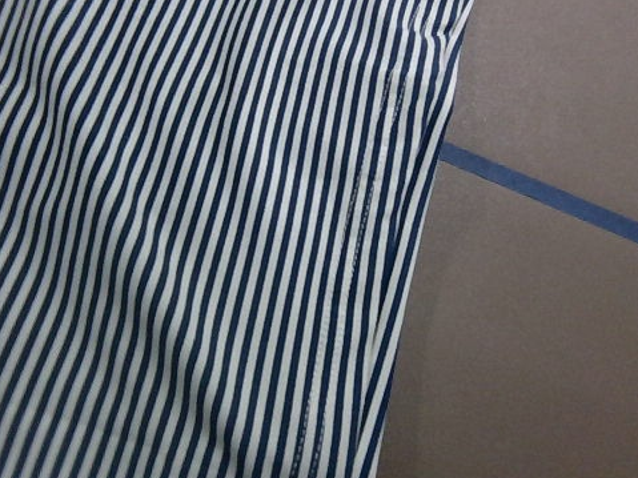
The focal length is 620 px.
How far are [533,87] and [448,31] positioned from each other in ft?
0.166

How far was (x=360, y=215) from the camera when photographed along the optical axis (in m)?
0.260

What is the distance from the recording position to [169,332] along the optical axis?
0.233 metres

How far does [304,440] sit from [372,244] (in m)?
0.081

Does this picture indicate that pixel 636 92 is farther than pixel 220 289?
Yes

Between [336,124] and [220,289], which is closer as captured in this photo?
[220,289]

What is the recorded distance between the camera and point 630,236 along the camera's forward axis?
11.45 inches

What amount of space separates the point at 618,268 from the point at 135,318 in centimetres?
21.2

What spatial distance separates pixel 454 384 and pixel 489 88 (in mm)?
140

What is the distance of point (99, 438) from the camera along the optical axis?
225 mm

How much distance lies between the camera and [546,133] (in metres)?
0.297

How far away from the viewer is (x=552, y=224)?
0.285 meters

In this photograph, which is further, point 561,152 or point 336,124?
point 561,152

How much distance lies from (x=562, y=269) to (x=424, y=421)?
9.3 centimetres

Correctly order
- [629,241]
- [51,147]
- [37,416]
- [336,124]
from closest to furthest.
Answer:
[37,416]
[51,147]
[336,124]
[629,241]

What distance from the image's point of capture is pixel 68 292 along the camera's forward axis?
23.5cm

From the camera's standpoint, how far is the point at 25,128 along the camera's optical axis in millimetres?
246

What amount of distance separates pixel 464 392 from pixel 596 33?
196mm

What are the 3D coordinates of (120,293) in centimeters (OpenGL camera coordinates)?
(-7.6, -2.1, -23.3)

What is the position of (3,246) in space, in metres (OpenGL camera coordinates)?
(-0.123, -0.003, -0.235)

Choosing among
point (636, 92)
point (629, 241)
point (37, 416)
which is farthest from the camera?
point (636, 92)

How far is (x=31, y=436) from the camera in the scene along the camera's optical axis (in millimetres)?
221

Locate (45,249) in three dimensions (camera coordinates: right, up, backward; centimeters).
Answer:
(-10.7, -0.4, -23.7)
